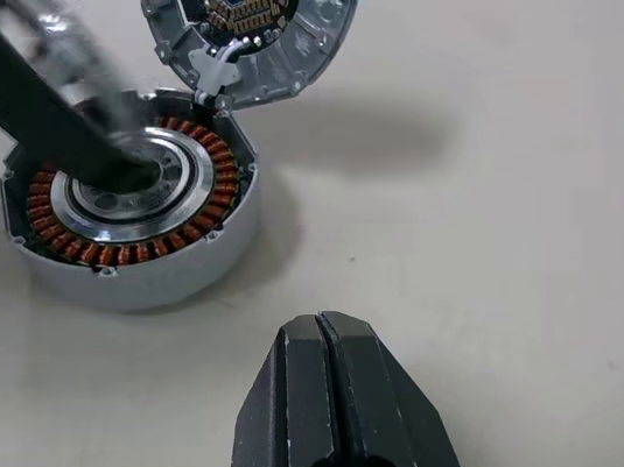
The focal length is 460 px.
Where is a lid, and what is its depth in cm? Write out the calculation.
Location: (245, 52)
Edges: (158, 54), (335, 54)
Apparent size = 335 - 158 = 177 px
True size ≈ 5.9 cm
Depth = focal length · true size / apparent size = 460 · 5.9 / 177 = 15.3 cm
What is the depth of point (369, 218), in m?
0.165
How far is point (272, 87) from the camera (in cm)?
15.0
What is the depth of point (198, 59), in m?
0.153
